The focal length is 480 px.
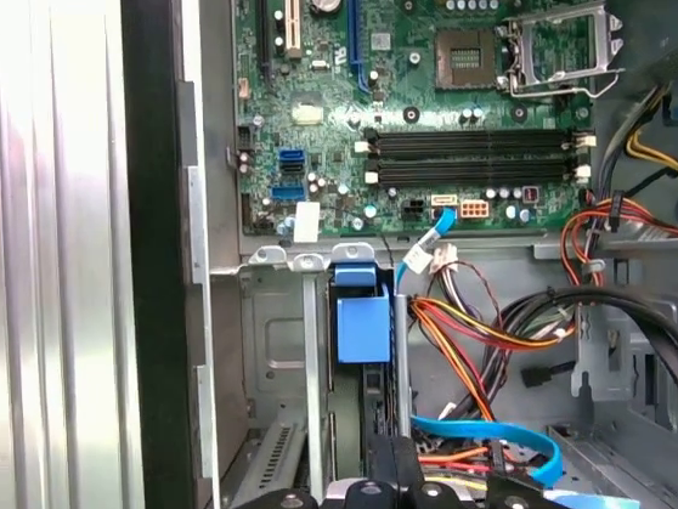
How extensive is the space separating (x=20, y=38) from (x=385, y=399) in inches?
14.51

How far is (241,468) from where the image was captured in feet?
0.918

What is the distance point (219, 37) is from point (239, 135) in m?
0.062

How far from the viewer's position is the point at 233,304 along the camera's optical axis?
33.2 cm

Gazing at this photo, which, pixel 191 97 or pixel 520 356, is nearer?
pixel 191 97

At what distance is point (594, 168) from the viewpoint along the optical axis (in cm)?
33.4

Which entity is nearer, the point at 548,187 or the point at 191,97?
the point at 191,97

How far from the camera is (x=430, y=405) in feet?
1.140

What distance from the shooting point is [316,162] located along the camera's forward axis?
1.101 feet

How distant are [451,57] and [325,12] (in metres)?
0.092

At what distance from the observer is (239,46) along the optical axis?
340mm

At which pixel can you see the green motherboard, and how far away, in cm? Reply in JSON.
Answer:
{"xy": [371, 97], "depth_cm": 33.7}

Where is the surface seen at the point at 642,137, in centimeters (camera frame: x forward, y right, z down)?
(33.9, 21.9, -8.5)

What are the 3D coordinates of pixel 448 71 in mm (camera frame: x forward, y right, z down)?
(334, 76, -127)

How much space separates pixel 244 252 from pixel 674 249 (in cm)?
26.5

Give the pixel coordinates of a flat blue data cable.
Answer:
(492,433)

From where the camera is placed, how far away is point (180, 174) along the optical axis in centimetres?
18.3

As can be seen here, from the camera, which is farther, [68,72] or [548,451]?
[68,72]

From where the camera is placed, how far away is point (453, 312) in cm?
28.0
